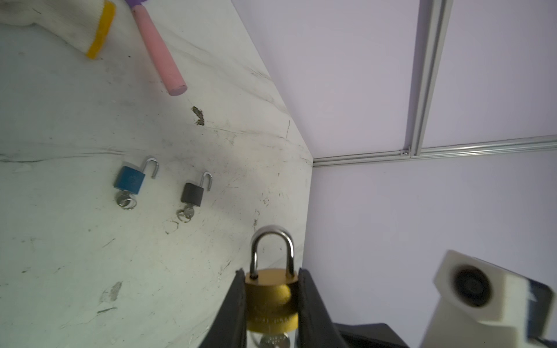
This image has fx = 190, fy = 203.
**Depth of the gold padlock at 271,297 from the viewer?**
3.0 in

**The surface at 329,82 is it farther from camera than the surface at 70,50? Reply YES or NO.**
YES

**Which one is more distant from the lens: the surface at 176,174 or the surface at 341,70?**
the surface at 341,70

